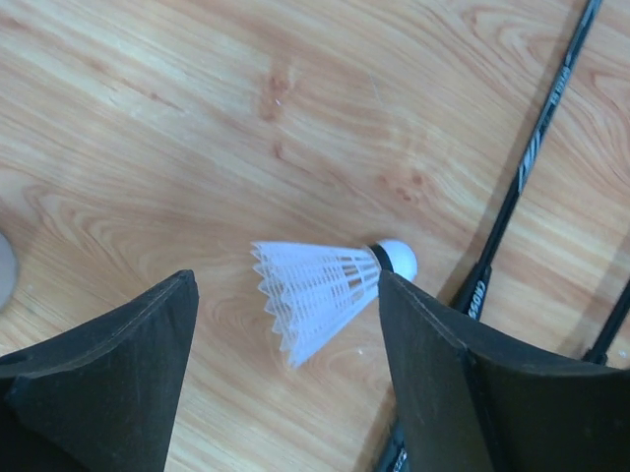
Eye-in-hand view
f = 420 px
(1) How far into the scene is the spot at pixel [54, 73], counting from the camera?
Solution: ~0.23 m
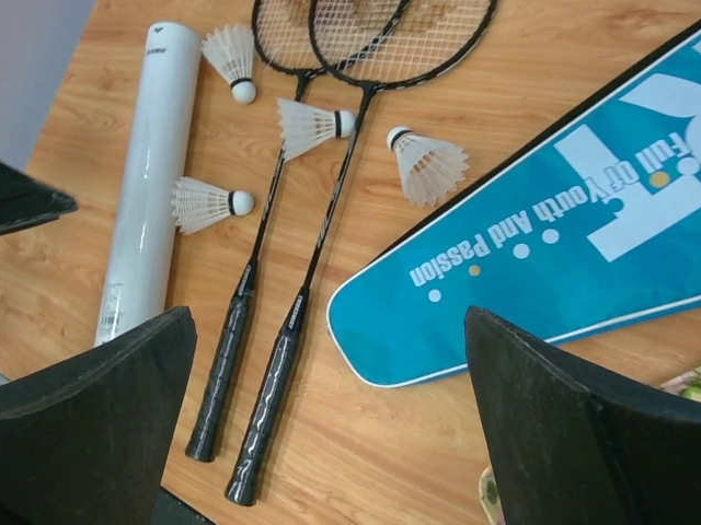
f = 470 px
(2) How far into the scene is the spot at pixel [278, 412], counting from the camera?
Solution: ~0.43 m
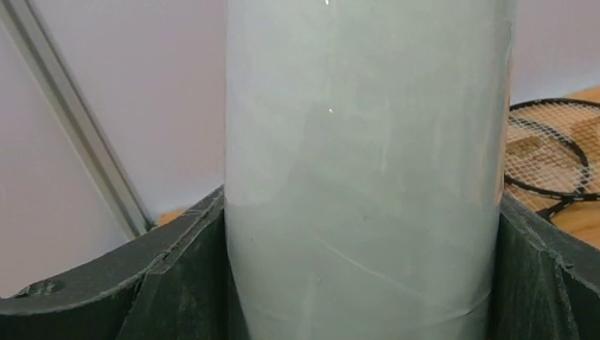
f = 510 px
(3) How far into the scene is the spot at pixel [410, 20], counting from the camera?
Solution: ~0.08 m
